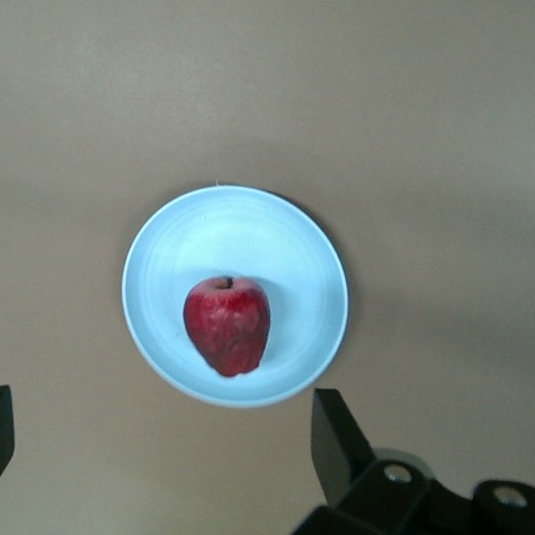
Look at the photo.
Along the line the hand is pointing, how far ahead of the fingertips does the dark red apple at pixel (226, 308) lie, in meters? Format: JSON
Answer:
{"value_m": 0.244}
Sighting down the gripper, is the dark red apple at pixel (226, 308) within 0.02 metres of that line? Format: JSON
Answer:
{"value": false}
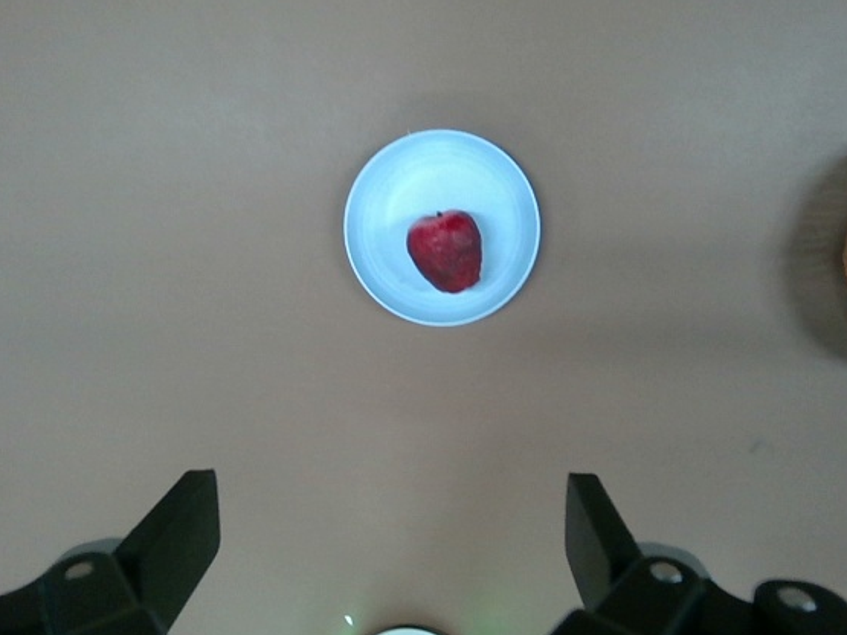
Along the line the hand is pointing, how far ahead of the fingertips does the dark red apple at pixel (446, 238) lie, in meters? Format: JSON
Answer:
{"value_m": 0.409}
